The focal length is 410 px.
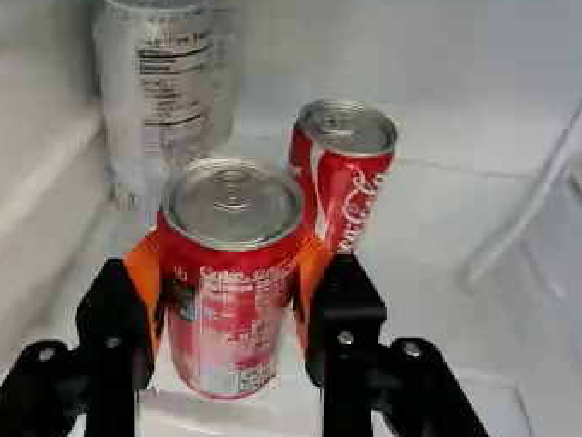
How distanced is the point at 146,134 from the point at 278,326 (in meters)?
0.136

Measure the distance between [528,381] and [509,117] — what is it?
0.240m

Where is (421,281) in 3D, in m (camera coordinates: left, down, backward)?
(-0.146, 0.070, -0.504)

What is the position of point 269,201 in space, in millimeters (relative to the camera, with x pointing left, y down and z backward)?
(8, -6, -141)

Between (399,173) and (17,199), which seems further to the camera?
(399,173)

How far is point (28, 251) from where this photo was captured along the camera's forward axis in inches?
7.71

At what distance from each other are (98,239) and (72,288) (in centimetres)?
3.8

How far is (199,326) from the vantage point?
0.468 ft

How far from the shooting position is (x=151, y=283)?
0.481ft

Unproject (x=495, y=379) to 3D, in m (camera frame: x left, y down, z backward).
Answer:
(-0.190, 0.150, -0.438)

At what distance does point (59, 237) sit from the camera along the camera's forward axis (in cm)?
22.5

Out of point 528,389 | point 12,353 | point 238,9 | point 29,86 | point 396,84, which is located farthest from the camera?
point 528,389

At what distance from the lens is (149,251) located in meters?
0.155

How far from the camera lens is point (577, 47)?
335mm

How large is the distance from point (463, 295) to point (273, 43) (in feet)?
1.145

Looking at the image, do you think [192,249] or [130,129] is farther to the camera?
[130,129]

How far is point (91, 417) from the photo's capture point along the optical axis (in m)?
0.103

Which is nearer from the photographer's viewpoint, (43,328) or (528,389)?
(43,328)

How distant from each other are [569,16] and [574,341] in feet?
0.841

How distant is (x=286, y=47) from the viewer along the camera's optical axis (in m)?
0.345

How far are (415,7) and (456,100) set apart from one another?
0.092 m

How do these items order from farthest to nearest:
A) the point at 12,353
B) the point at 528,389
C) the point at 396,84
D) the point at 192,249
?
the point at 528,389 → the point at 396,84 → the point at 12,353 → the point at 192,249

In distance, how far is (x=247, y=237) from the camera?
126 mm
